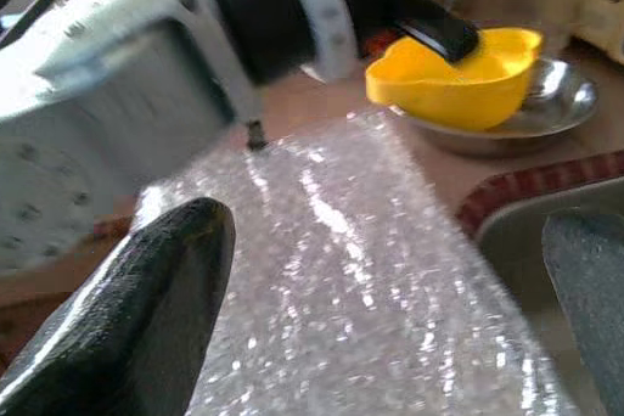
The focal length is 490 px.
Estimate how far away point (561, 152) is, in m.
0.350
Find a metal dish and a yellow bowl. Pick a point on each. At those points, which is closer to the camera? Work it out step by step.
Metal dish: at (561, 100), depth ≈ 37.1 cm
Yellow bowl: at (477, 94), depth ≈ 32.1 cm
Depths: 32.1 < 37.1
Answer: yellow bowl
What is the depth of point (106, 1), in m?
0.134
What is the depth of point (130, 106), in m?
0.138
